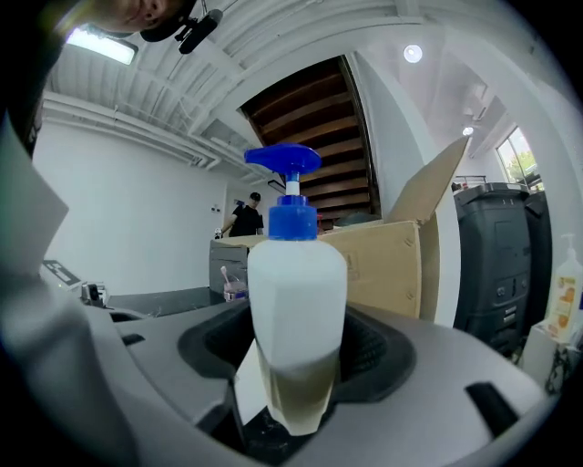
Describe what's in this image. A fisheye view from a gripper shows a white pump bottle with a blue top held up close, with an open cardboard box, dark bins and a person in black in a white-walled room behind it.
how far is pixel 216,224 from pixel 281,224 in real life
Measure in meters. Round it. 2.8 meters
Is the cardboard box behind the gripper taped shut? No, its flap is open.
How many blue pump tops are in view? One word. One
How far is pixel 297,134 from me, looking through this camera (meters)? Round it. 1.6 meters
Roughly how far is pixel 301,229 from pixel 353,182 in the actual scene (meters)? Round it. 2.2 meters
